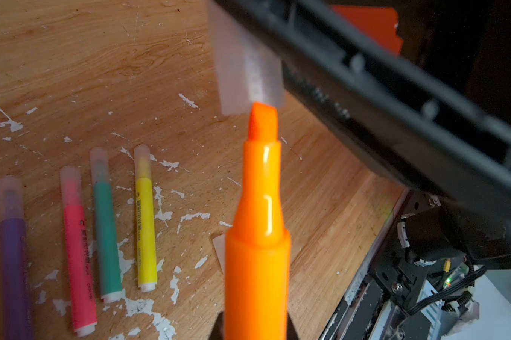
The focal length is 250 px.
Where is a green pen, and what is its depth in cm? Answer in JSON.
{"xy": [110, 274], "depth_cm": 21.2}
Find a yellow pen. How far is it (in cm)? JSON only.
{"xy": [142, 157], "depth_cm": 26.3}
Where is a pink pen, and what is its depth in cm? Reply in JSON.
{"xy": [74, 222], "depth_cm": 21.6}
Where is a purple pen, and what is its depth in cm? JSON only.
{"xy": [12, 225], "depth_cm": 19.9}
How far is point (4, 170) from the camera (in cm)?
22.3
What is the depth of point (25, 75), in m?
0.26
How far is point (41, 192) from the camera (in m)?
0.23
